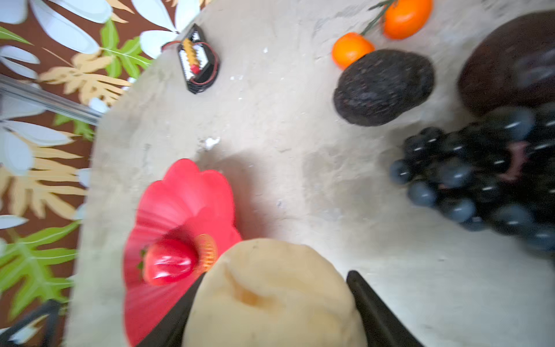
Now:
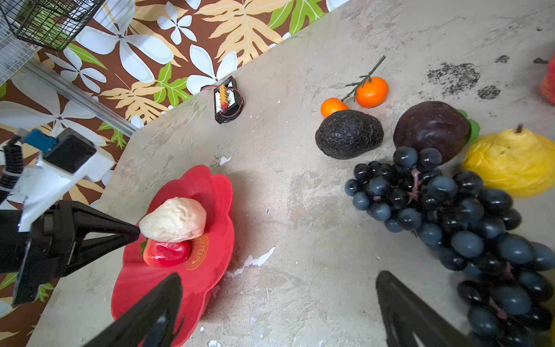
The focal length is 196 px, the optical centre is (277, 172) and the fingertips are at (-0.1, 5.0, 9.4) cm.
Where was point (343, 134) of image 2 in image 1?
[381, 92]
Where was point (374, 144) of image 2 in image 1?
[422, 98]
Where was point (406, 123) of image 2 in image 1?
[493, 61]
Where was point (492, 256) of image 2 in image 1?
out of view
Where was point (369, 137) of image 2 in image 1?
[418, 90]
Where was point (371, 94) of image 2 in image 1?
[407, 17]
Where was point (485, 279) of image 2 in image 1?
out of view
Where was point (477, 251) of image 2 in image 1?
out of view
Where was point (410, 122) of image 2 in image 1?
[502, 58]
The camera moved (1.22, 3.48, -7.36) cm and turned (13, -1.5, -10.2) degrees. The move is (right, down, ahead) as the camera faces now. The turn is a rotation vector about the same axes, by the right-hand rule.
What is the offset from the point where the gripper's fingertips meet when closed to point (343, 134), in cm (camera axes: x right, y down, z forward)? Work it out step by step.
Match in image 1: (381, 92)
Lens distortion: small
Without the rotation = (381, 92) rotated by (-13, 1.5, 10.2) degrees = (390, 158)
Disparity in x = 390 − 343 = 47 px
Pixels from centre = 390 − 277 = 113 px
Depth = (focal length × move right − pixels from centre × move ahead) ÷ disparity = (196 × 1.22 − 113 × (-7.36)) ÷ 47 = (239.12 − (-831.68)) ÷ 47 = 1070.8 ÷ 47 = 22.8 cm
Right of the camera ≈ 7.8 cm
Down from the camera ≈ -4.2 cm
Offset = (right, down, depth) − fingertips = (7.8, -4.2, 22.8) − (-0.1, 5.0, 9.4) = (7.9, -9.2, 13.4) cm
Would closing now pinch that exact spot? no
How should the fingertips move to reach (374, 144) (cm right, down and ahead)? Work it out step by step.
Match in image 1: (422, 98)
Lens distortion: small
Without the rotation = (422, 98) rotated by (-13, 1.5, 10.2) degrees = (430, 170)
Disparity in x = 430 − 374 = 56 px
Pixels from centre = 430 − 277 = 153 px
Depth = (focal length × move right − pixels from centre × move ahead) ÷ disparity = (196 × 1.22 − 153 × (-7.36)) ÷ 56 = (239.12 − (-1126.08)) ÷ 56 = 1365.2 ÷ 56 = 24.4 cm
Right of the camera ≈ 12.2 cm
Down from the camera ≈ -3.3 cm
Offset = (right, down, depth) − fingertips = (12.2, -3.3, 24.4) − (-0.1, 5.0, 9.4) = (12.3, -8.3, 15.0) cm
Would closing now pinch that exact spot? no
